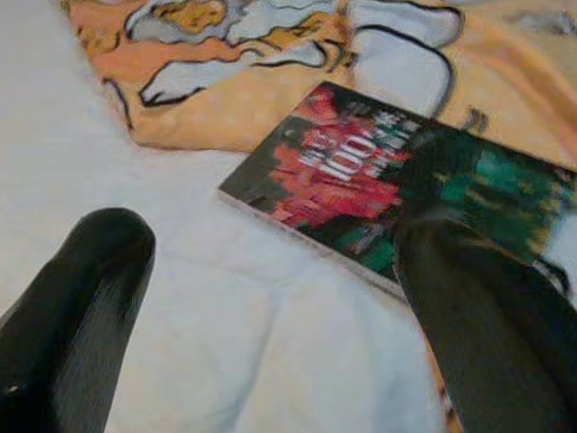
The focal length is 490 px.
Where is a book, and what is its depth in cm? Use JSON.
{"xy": [390, 179], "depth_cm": 33.4}
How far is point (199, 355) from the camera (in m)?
0.272
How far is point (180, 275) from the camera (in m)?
0.314
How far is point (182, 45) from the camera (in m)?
0.563
